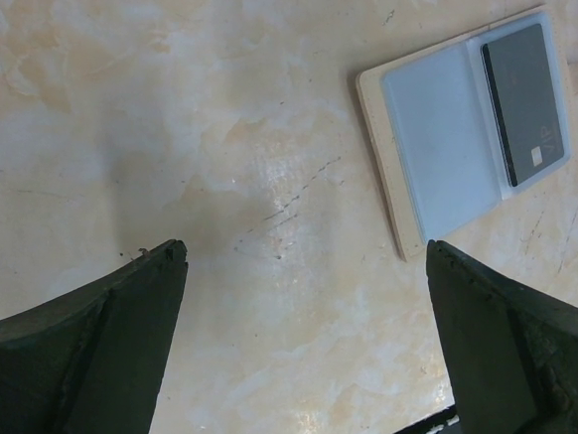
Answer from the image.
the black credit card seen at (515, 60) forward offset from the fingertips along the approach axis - 13.8 centimeters.
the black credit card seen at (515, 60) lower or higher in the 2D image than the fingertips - Higher.
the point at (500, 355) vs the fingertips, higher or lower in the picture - Lower.
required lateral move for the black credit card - Right.
